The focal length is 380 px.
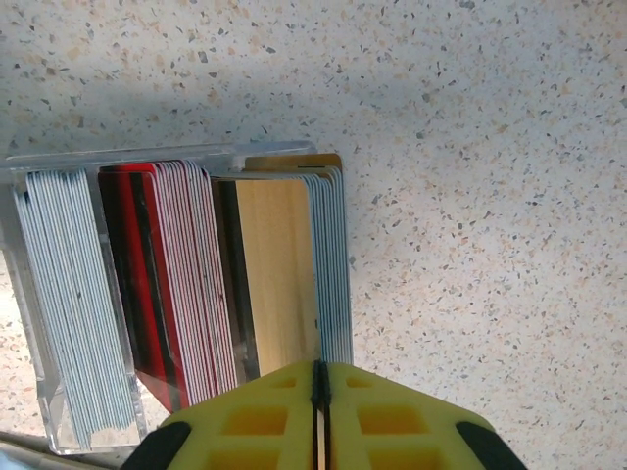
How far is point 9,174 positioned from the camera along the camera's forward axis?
10.4 centimetres

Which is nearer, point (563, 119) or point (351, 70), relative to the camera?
point (351, 70)

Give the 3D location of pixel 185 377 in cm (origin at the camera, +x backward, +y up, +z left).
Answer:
(-12.0, -4.4, 4.1)

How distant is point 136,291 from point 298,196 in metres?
0.063

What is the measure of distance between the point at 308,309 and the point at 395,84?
0.400ft

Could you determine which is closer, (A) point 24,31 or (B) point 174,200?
(B) point 174,200

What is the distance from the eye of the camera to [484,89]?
182 mm

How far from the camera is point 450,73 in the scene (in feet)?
0.583

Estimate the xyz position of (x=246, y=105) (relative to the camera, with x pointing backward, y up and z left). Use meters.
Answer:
(-0.165, 0.058, 0.030)

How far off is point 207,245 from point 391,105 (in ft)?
0.367

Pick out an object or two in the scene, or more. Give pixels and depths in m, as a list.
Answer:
- tan card (279, 264): 0.104 m

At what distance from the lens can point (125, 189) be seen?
0.361ft

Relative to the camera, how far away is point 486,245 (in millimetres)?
201

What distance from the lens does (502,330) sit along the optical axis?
21.5 centimetres

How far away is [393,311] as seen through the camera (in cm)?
20.0

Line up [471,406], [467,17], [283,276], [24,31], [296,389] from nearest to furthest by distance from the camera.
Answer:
[296,389], [283,276], [24,31], [467,17], [471,406]

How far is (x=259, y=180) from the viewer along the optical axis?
0.332ft

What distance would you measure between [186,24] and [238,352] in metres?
0.130
